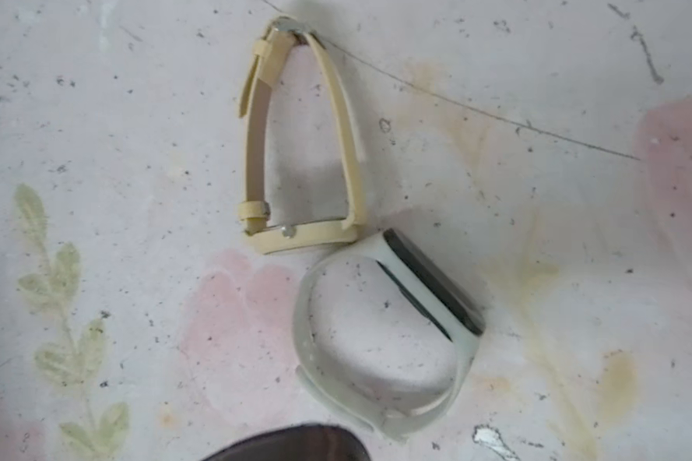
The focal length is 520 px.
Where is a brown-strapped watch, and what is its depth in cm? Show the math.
Pixel: (286, 34)
Endpoints: (276, 17), (306, 246)
Size in the image = sqrt((306 - 276)^2 + (246 - 17)^2) = 231 px
Physical size ≈ 7.6 cm
Depth = focal length * physical size / size in the image = 520 * 7.6 / 231 = 17.1 cm
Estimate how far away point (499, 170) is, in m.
0.18
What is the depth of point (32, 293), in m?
0.23
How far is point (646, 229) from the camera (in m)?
0.17
